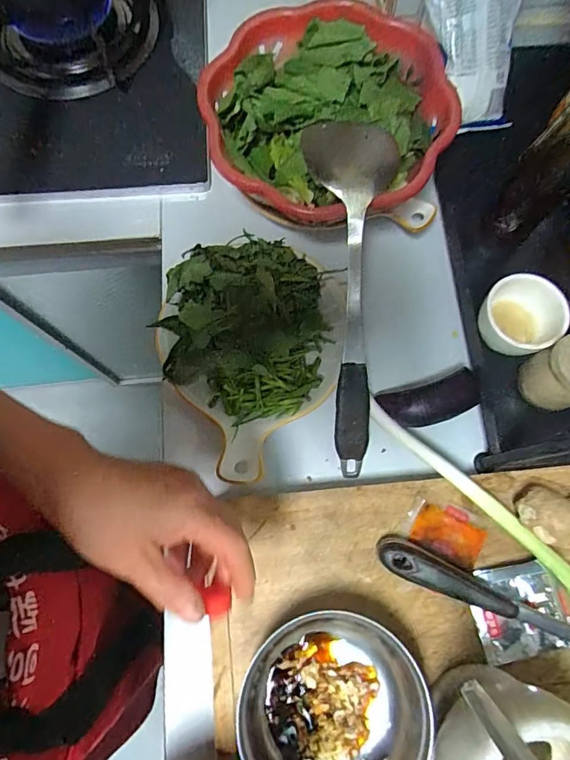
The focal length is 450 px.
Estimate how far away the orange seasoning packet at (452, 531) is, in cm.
39.7
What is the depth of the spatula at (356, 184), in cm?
44.0
